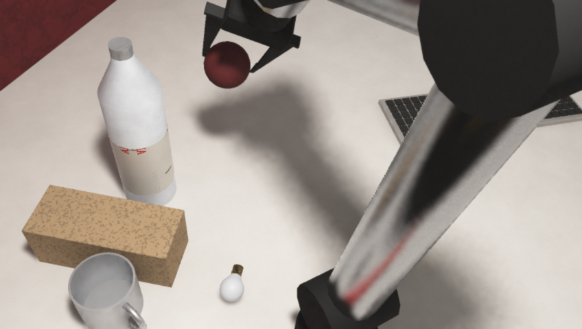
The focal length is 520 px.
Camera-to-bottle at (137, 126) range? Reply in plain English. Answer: Relative to the camera, the bottle at (137, 126) sits at a depth of 0.727m.
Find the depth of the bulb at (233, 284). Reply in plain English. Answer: From the viewpoint of this photo, the bulb at (233, 284) is 0.760m away.
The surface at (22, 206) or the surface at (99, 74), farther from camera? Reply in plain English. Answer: Between the surface at (22, 206) and the surface at (99, 74), the object deeper in the scene is the surface at (99, 74).
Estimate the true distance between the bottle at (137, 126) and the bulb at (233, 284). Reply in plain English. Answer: The direct distance between the bottle at (137, 126) and the bulb at (233, 284) works out to 0.268m.
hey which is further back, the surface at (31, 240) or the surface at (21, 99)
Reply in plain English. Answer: Of the surface at (31, 240) and the surface at (21, 99), the one farther from the camera is the surface at (21, 99).
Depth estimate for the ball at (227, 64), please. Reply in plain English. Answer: The ball at (227, 64) lies at roughly 0.730m from the camera.
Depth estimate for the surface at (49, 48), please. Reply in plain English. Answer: Relative to the camera, the surface at (49, 48) sits at a depth of 1.117m.
